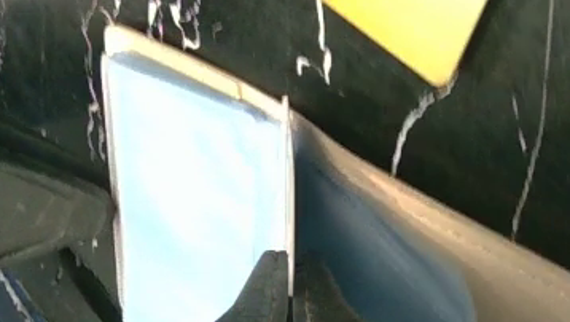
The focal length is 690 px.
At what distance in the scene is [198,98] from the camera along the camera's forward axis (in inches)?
6.55

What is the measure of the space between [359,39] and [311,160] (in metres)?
0.027

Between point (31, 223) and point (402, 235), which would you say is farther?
point (31, 223)

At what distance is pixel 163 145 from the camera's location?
0.178m

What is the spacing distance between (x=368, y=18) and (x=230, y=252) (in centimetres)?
7.5

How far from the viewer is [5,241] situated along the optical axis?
0.685 feet

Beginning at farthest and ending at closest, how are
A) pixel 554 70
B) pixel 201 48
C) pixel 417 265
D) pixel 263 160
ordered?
pixel 201 48 → pixel 263 160 → pixel 417 265 → pixel 554 70

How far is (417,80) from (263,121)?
0.130ft

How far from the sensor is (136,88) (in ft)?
0.587

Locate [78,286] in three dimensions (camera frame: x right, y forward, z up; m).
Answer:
(-0.096, 0.324, -0.059)

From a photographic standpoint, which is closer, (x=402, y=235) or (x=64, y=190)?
(x=402, y=235)

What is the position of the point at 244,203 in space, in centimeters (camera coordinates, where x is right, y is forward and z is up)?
(-1.0, 16.6, -1.0)

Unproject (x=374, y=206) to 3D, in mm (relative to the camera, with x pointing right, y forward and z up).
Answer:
(18, 139, -9)

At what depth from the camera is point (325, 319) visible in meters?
0.100

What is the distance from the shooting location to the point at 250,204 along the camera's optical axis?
0.543ft

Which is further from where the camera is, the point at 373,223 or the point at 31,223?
the point at 31,223

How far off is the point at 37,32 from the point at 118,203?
3.53 inches

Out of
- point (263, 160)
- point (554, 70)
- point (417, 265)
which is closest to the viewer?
point (554, 70)

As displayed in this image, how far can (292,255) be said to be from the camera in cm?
13.7

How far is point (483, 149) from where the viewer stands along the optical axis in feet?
0.412

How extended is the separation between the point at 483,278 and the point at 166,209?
0.092 metres

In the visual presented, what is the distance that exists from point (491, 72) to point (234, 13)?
7.1 centimetres

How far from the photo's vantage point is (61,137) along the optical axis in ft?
0.896
